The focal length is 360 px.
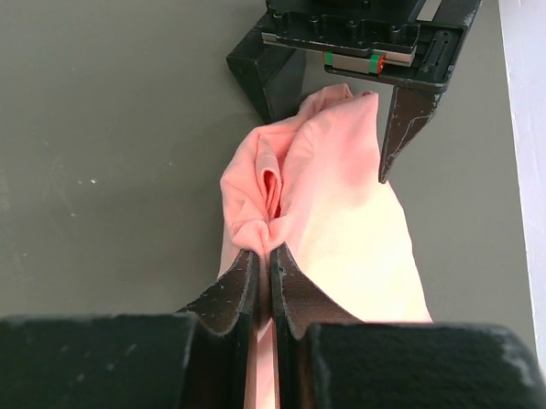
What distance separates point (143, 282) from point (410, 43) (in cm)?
19.3

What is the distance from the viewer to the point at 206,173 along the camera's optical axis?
237 mm

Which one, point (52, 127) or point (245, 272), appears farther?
point (52, 127)

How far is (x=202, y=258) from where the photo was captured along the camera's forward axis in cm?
23.4

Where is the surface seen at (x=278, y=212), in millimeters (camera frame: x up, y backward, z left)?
(-4, -183, -3)

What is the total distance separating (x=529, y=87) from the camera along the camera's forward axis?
0.42m

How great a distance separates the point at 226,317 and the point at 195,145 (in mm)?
173

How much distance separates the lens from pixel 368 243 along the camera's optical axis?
0.28 metres

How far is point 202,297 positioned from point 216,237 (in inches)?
5.91

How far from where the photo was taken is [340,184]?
0.27 meters

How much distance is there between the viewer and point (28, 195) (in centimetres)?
18.7

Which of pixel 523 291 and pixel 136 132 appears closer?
pixel 136 132

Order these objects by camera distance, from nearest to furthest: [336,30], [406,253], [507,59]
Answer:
1. [336,30]
2. [406,253]
3. [507,59]

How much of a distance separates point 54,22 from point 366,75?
171 mm

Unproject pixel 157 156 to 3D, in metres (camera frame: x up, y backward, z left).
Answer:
(0.030, -0.221, 0.071)

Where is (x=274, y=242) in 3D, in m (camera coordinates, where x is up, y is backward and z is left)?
(-0.014, -0.139, -0.001)

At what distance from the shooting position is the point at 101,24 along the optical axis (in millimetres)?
207

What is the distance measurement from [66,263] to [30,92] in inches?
3.67

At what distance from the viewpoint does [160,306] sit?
22.0 centimetres

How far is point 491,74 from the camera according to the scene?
1.383 ft

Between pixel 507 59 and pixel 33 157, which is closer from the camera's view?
pixel 33 157

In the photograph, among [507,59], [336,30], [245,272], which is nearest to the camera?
[245,272]

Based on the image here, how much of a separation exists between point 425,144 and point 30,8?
1.077 ft
